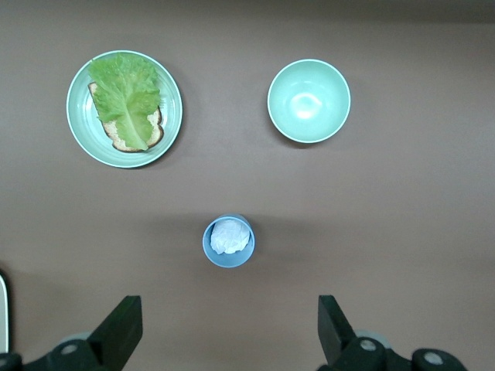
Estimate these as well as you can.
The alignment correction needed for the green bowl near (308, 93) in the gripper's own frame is 11.2 cm to the right and 19.8 cm up.
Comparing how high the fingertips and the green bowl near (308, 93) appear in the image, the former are lower.
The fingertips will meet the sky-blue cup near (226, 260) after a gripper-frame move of 2.9 cm to the left, 8.4 cm down and 31.9 cm forward.
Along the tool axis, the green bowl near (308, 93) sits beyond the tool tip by 38.2 cm.
